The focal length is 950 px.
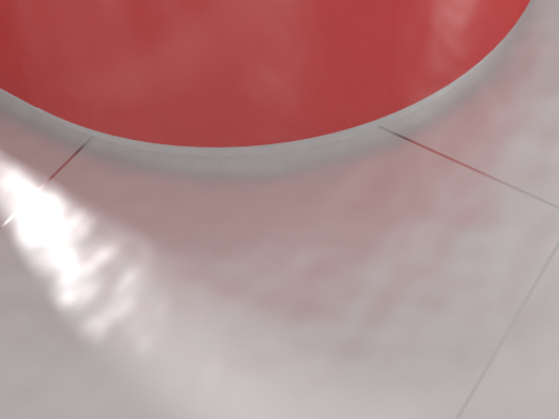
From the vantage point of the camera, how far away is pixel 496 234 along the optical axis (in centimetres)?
293

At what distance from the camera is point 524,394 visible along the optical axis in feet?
8.61

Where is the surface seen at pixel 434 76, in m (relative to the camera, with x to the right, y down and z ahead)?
(0.50, -0.43, 3.09)

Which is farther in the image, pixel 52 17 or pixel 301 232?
pixel 301 232

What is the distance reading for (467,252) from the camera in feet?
9.51

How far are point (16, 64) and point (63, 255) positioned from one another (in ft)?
2.15

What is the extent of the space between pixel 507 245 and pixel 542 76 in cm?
74

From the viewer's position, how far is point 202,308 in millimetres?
2820

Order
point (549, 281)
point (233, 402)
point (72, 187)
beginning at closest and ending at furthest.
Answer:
point (233, 402) < point (549, 281) < point (72, 187)

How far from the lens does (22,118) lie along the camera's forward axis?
10.8 ft

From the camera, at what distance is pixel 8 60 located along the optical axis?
3.07 meters

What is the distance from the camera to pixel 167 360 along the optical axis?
2.72 metres

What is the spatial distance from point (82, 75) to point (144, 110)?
0.22 meters

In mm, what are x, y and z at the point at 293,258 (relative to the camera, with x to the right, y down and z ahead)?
(41, 147, 2912)

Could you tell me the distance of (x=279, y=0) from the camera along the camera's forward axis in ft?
8.44

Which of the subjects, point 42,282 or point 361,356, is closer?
point 361,356

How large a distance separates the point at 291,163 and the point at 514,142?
74 cm

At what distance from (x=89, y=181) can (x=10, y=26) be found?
1.86ft

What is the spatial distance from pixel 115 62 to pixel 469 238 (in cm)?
120

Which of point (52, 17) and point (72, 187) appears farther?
point (72, 187)

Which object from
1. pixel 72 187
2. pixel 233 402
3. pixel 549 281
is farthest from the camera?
pixel 72 187

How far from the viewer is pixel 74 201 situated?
121 inches

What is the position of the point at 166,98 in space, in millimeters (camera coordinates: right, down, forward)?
(-349, -340, 2889)
